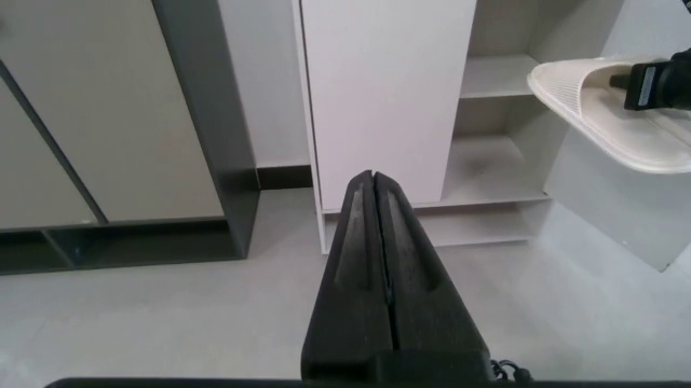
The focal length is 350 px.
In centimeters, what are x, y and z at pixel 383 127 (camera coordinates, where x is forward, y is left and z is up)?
(61.9, -7.1, 12.4)

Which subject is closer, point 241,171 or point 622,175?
point 622,175

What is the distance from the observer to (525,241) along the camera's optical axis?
842 mm

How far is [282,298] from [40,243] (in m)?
0.609

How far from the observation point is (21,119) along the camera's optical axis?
0.574 meters

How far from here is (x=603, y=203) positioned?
0.624m

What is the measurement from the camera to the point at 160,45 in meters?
0.509

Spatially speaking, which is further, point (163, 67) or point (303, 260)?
point (303, 260)

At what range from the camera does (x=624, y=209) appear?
1.925 feet

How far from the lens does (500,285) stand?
75.9 centimetres

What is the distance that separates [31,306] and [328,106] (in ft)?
2.500

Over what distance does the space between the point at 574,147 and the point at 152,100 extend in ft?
2.412

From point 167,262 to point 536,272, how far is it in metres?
0.823

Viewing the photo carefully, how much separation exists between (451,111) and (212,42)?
46.7 cm

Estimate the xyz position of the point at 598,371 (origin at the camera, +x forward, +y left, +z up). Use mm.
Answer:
(618, -449, -302)

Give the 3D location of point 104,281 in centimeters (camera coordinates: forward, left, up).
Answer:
(79.4, 53.3, -18.5)

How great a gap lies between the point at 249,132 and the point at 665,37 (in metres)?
0.806

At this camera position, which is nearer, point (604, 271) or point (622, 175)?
point (622, 175)

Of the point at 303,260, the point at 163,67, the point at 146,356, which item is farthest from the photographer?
the point at 303,260

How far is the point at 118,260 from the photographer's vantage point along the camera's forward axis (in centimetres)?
80.5

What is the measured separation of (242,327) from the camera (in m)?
0.700

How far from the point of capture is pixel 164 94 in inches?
21.83

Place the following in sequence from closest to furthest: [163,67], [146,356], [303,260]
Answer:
1. [163,67]
2. [146,356]
3. [303,260]
